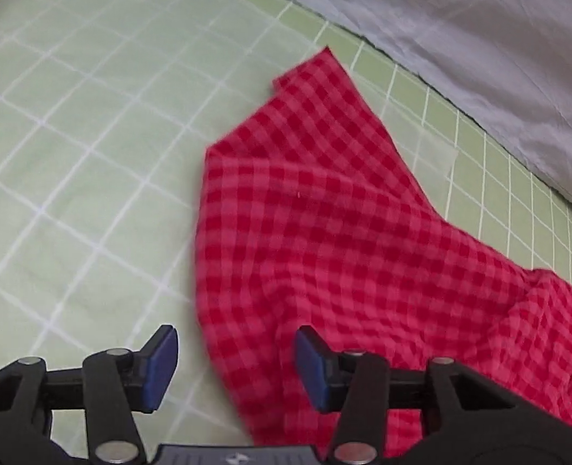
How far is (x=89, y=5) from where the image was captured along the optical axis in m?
0.251

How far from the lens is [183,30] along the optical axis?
0.272 m

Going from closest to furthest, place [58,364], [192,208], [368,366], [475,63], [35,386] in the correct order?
[35,386]
[368,366]
[58,364]
[192,208]
[475,63]

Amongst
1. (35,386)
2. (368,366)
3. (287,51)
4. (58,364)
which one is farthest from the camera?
(287,51)

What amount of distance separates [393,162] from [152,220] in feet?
0.542

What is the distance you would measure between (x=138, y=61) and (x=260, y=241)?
153 millimetres

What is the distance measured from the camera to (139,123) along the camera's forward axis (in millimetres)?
228

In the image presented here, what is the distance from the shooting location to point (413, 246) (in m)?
0.228

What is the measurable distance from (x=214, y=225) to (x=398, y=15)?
294 millimetres

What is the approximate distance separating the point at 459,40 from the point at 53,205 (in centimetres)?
37.9

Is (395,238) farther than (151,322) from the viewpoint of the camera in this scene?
Yes

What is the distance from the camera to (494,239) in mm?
312

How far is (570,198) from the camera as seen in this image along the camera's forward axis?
385 millimetres

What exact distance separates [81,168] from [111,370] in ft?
0.511

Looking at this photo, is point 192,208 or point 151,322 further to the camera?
point 192,208

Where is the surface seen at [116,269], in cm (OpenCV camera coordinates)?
(-8.6, 1.9, 19.1)

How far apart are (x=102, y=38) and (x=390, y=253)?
243mm

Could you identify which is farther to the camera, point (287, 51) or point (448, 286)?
point (287, 51)

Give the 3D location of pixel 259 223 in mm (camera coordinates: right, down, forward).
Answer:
(-14, -5, 211)

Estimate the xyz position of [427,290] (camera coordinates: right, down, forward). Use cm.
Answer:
(8.7, 3.5, 23.4)

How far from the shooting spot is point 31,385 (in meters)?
0.072

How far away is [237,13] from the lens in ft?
0.991

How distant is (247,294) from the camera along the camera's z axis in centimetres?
20.2
